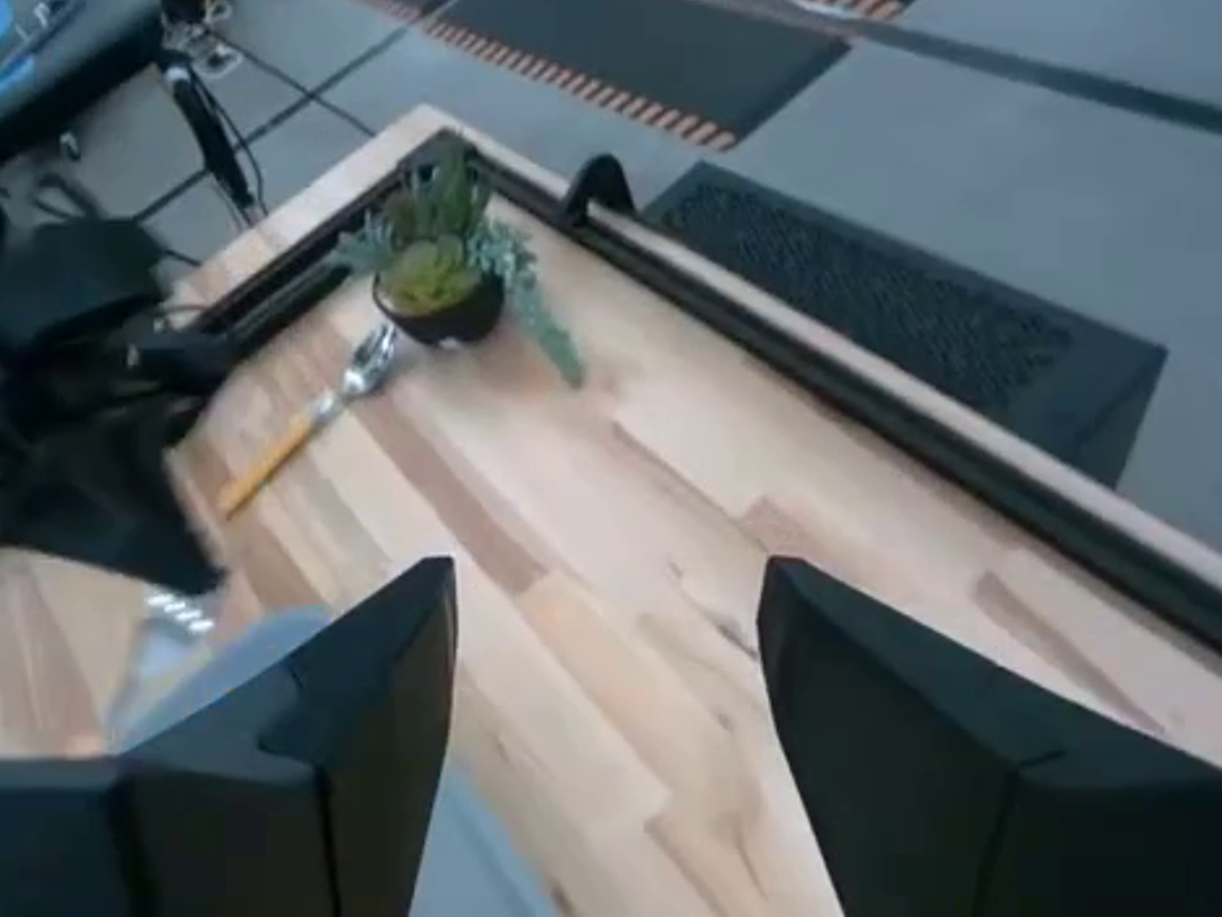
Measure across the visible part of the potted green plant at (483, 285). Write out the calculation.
Physical span ≈ 11.0 cm
Edge pixels: (413, 334), (531, 253)
Apparent span = √((531 - 413)² + (334 - 253)²) = 143 px
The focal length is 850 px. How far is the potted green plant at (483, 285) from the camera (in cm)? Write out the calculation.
Depth = focal length · physical span / apparent span = 850 · 11.0 / 143 = 65.4 cm
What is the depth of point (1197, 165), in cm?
157.8
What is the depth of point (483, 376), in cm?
64.6
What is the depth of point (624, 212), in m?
0.694
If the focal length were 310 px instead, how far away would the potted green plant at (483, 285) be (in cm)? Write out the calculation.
Depth = focal length · physical span / apparent span = 310 · 11.0 / 143 = 23.8 cm
